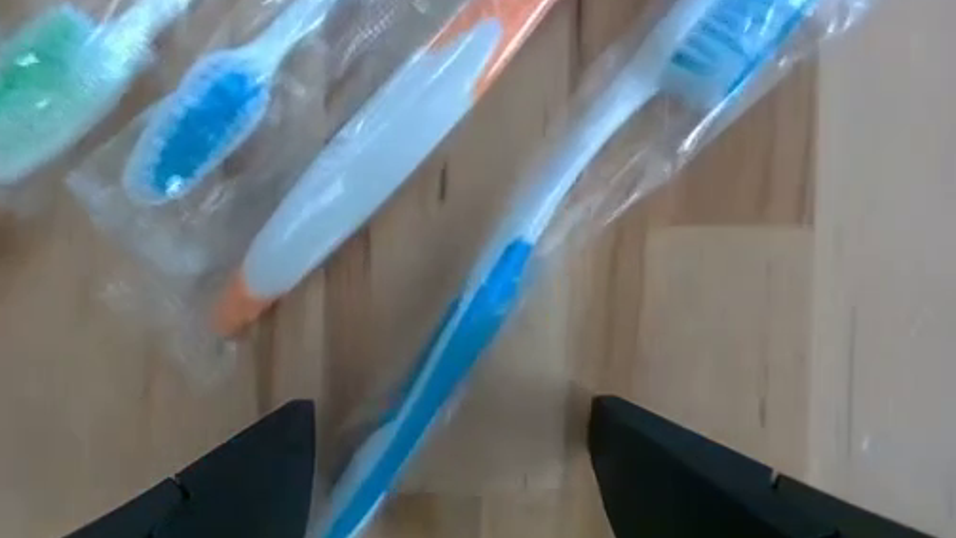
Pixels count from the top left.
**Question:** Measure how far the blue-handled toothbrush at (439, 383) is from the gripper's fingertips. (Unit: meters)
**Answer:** 0.009

